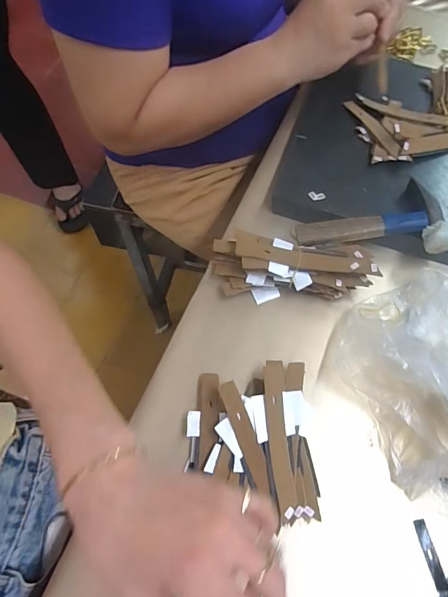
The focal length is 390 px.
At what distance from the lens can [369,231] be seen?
0.41m

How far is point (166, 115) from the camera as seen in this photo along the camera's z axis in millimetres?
460

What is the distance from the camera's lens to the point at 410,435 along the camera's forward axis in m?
0.33

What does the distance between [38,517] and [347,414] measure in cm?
30.1

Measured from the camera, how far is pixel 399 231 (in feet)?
1.31

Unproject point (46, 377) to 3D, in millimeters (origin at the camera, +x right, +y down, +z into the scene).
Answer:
(-108, 51, 257)

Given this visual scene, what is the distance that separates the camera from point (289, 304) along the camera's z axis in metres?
0.40

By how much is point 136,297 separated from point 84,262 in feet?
0.67

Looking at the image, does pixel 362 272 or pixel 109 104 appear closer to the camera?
pixel 362 272

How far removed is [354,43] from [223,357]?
0.36 meters

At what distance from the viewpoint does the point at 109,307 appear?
3.962 ft

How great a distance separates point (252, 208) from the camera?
0.46 meters

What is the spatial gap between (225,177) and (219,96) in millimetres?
144

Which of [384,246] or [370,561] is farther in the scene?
[384,246]

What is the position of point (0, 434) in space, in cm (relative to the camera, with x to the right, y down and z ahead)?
(-19.9, 12.6, 37.9)

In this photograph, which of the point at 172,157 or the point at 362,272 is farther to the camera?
the point at 172,157

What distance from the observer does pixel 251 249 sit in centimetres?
38.0

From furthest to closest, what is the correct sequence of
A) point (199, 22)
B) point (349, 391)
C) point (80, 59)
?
point (199, 22)
point (80, 59)
point (349, 391)

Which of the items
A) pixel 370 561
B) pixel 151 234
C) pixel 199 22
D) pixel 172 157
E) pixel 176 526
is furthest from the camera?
pixel 151 234

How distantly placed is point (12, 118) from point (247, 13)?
126.2 centimetres

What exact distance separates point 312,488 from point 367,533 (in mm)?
58

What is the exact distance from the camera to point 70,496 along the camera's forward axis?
0.709 feet

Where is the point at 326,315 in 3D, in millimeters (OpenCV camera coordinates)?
(107, 19, 388)
